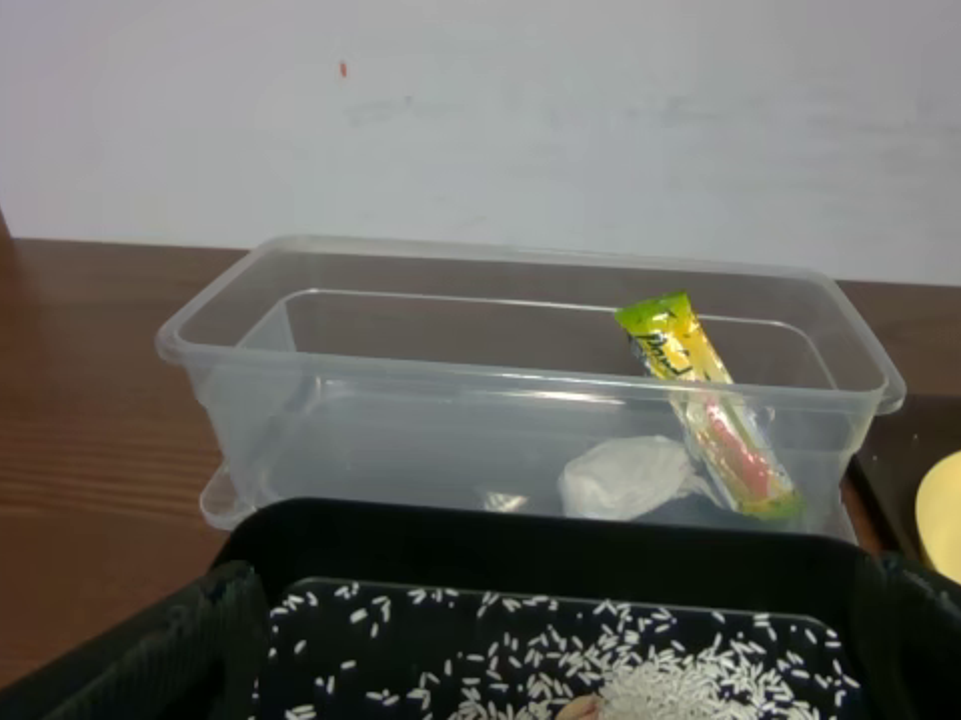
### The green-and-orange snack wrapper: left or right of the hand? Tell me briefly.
Right, that's it.

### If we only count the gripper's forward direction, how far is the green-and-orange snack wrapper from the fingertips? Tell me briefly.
Approximately 24.6 centimetres.

